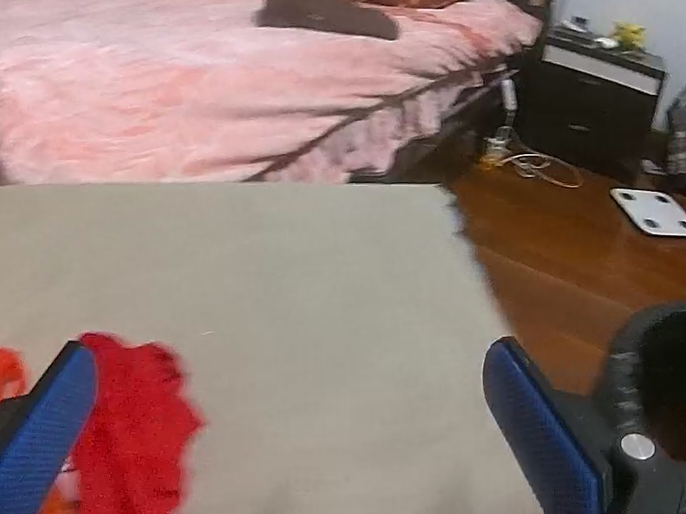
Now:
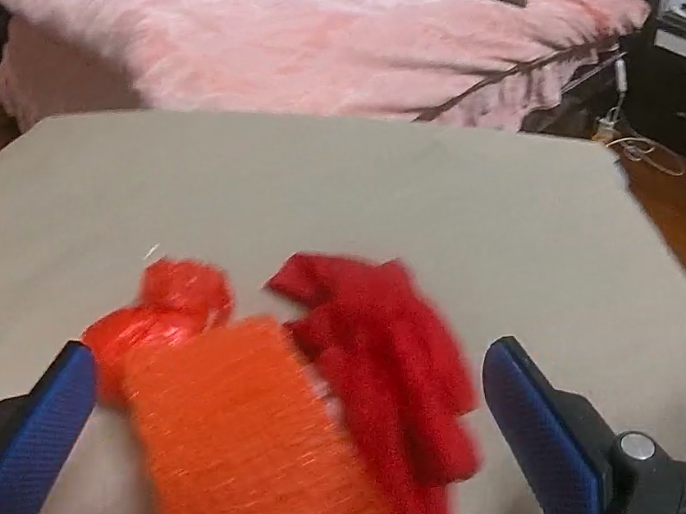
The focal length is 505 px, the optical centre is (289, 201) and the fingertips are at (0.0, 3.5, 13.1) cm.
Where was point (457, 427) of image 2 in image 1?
[160, 504]
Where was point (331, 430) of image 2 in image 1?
[62, 500]
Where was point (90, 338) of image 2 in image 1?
out of view
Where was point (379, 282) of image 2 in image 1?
[124, 367]
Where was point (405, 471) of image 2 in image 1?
out of view
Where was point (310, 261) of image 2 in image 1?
[94, 339]
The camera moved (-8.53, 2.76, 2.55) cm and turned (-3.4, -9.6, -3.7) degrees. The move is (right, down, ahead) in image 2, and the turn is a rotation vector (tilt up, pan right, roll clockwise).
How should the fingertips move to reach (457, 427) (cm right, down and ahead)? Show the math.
Match in image 1: (160, 504)
Lens distortion: too large to triangulate
Estimated depth ~ 15.4 cm
Right of the camera ~ 5.8 cm
Down from the camera ~ 7.8 cm
Offset = (right, down, depth) - fingertips = (5.8, 7.8, 15.4) - (0.0, 3.5, 13.1) = (5.8, 4.3, 2.3) cm
If I closed now, would that point be between the fingertips? no
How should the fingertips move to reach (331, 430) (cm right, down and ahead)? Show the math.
Match in image 1: (62, 500)
Lens distortion: too large to triangulate
Estimated depth ~ 15.5 cm
Right of the camera ~ 1.4 cm
Down from the camera ~ 7.6 cm
Offset = (right, down, depth) - fingertips = (1.4, 7.6, 15.5) - (0.0, 3.5, 13.1) = (1.4, 4.1, 2.4) cm
If I closed now, would that point be between the fingertips? no
